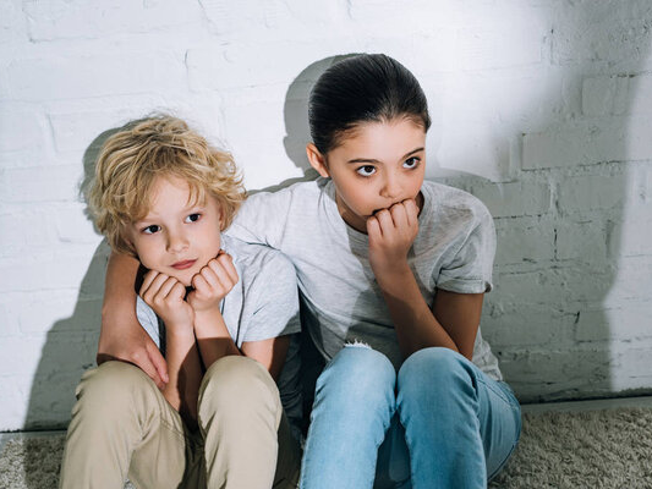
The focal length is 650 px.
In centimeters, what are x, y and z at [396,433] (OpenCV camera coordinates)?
(10, 27, 93)

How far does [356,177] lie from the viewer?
968 mm

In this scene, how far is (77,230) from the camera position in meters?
1.22

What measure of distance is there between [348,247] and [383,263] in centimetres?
12

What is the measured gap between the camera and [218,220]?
3.53ft

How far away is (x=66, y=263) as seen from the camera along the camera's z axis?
1.24 meters

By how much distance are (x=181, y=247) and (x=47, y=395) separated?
0.61 metres

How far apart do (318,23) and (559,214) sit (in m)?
0.56

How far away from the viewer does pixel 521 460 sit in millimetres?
1183

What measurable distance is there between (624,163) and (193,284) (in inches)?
31.1

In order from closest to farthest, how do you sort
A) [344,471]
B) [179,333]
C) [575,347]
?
[344,471], [179,333], [575,347]

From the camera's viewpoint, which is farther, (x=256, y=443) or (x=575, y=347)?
(x=575, y=347)

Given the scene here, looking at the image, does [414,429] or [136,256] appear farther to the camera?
[136,256]

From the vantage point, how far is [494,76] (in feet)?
3.63

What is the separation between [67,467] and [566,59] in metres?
1.00

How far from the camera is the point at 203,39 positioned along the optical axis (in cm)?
108

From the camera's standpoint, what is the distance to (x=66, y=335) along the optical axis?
4.28ft

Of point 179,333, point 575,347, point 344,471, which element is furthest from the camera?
point 575,347

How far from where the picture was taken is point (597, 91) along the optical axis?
1.12 m

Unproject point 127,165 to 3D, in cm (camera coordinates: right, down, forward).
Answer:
(-31, -12, 101)

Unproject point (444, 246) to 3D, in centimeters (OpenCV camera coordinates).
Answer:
(19, 0, 105)

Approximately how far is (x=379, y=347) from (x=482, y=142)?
409 millimetres

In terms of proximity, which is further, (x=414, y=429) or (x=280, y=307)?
(x=280, y=307)
